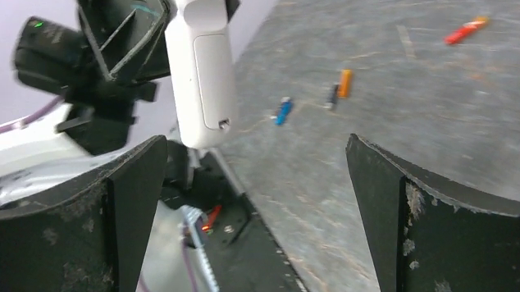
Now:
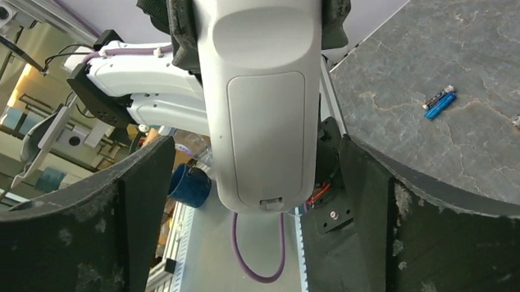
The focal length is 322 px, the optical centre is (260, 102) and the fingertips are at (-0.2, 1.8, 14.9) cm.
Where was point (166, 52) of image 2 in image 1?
[31, 121]
